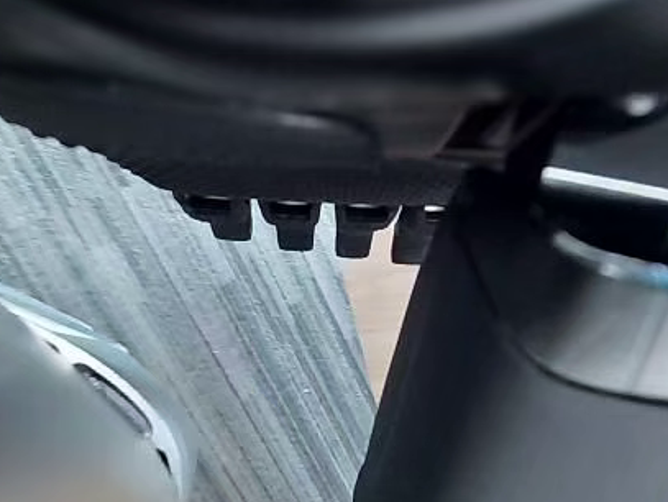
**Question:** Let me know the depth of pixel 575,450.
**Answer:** 4.5 cm

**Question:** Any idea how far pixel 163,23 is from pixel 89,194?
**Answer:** 57.3 cm

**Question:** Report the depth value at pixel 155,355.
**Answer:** 56.9 cm

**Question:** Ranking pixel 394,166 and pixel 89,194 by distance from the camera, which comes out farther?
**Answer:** pixel 89,194

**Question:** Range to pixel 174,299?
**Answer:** 59.3 cm

